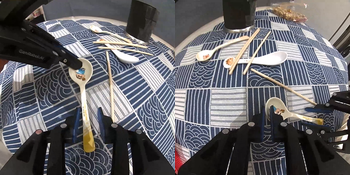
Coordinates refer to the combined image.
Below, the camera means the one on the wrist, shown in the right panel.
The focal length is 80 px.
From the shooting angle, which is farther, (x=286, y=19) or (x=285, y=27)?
(x=286, y=19)

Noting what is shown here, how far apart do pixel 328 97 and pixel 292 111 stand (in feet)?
0.420

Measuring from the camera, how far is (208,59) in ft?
0.541

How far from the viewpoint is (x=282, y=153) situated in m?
0.117

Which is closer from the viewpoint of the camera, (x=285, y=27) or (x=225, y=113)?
(x=225, y=113)

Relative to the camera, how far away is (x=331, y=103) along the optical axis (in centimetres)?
11.4

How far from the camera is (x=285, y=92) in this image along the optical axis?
162 millimetres

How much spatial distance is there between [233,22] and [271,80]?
0.207 m

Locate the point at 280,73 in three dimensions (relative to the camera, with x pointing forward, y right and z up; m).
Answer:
(0.177, 0.038, 0.030)

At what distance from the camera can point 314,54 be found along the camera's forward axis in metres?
0.228

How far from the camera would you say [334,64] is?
0.788ft

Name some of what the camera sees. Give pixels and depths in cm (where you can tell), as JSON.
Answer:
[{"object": "blue patterned tablecloth", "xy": [213, 96], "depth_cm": 13.9}, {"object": "snack bag", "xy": [288, 13]}, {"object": "cream spoon", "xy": [277, 106], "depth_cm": 13.6}, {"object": "white spoon", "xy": [271, 59], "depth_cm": 16.5}, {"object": "black holder cup", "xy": [240, 14]}]

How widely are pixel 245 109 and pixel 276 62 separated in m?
0.109

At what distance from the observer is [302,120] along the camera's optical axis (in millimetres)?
147

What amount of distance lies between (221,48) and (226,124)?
178mm

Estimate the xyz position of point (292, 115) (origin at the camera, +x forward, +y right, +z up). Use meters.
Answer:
(0.141, 0.056, -0.051)

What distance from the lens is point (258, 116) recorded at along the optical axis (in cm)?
9.4

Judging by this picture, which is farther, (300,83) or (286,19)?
(286,19)
